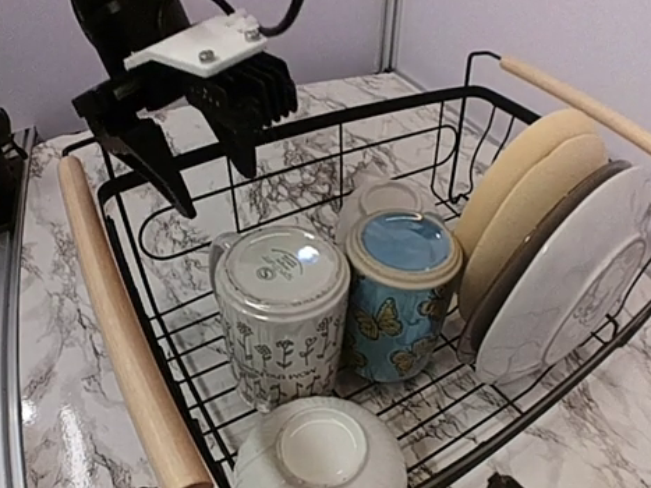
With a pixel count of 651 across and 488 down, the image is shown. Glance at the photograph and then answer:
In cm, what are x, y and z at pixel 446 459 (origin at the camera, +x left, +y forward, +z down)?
(-9.7, 34.7, 17.0)

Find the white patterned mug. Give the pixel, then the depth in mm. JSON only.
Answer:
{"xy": [282, 308], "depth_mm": 280}

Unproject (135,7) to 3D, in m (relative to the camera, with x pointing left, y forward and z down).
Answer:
(0.099, 0.221, -0.126)

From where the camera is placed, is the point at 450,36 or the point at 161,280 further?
the point at 450,36

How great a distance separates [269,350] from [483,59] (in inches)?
26.10

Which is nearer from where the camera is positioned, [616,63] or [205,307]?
[205,307]

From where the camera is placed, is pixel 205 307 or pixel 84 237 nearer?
pixel 84 237

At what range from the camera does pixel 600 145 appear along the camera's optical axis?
336mm

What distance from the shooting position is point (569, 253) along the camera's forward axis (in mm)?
269

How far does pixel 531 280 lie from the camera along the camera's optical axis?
273 millimetres

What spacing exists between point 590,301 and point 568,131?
0.127 m

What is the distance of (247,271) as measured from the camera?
0.299m

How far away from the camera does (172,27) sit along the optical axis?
0.236 metres

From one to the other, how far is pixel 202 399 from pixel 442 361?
0.706 feet

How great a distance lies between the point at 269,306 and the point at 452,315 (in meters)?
0.238

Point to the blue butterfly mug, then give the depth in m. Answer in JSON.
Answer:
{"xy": [399, 287], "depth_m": 0.305}

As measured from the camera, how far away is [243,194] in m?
0.602

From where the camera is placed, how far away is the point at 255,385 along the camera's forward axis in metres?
0.326

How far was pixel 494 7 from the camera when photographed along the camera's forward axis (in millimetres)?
683
